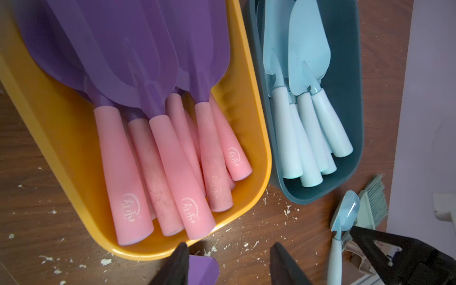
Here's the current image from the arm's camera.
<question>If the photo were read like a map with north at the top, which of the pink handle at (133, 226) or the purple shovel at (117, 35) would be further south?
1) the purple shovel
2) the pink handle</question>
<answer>2</answer>
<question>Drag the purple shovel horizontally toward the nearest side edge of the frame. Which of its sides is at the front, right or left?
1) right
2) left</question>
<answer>2</answer>
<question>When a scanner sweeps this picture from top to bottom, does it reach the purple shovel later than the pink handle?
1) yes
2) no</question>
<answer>2</answer>
